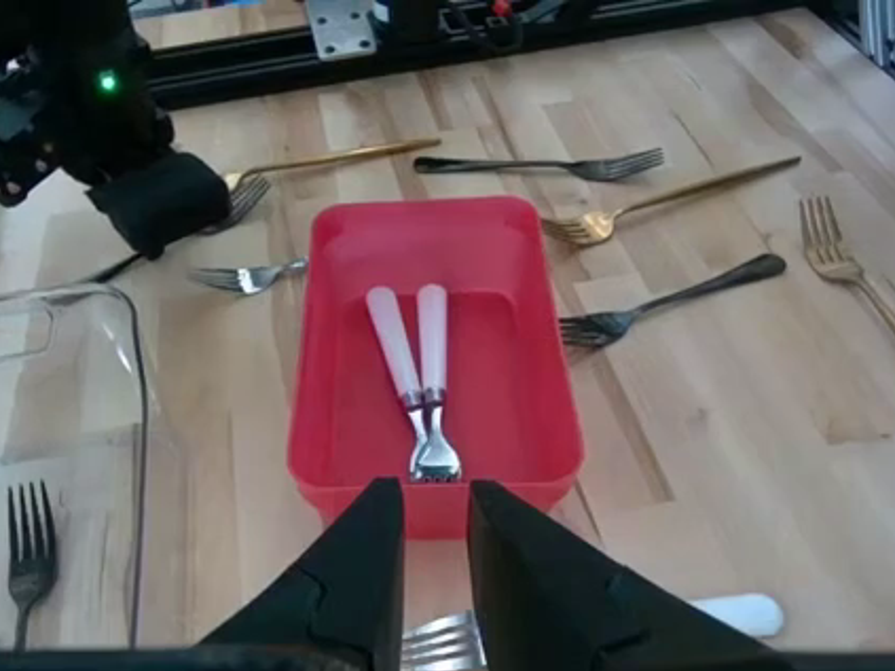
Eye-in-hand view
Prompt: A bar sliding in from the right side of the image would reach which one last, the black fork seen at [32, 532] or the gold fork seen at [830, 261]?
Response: the black fork

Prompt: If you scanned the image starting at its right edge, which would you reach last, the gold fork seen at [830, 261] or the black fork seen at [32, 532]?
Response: the black fork

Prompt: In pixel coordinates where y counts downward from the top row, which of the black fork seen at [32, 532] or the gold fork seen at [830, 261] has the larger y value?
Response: the black fork

